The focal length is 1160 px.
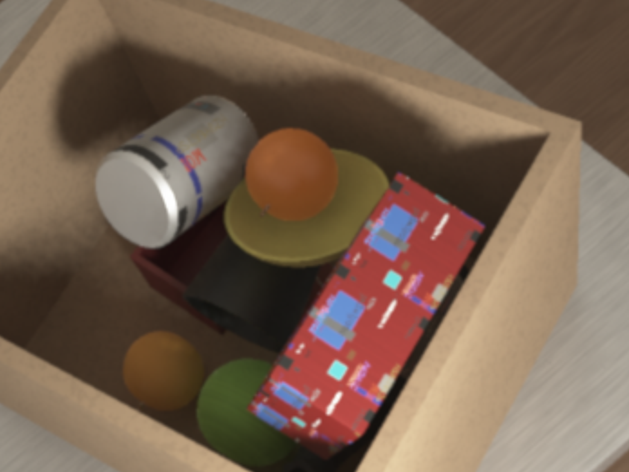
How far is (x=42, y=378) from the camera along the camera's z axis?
711 millimetres

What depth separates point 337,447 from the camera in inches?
27.00

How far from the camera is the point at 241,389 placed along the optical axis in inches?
32.74

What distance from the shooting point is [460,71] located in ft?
3.406

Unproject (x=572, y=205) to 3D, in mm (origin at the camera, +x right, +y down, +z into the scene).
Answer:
(172, -20, 796)

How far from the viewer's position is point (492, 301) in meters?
0.709

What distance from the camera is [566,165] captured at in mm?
740

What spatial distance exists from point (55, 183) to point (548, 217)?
15.89 inches

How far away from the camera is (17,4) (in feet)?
3.891

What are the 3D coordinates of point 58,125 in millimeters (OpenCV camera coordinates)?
(-203, -88, 910)

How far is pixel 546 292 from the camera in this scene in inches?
32.76
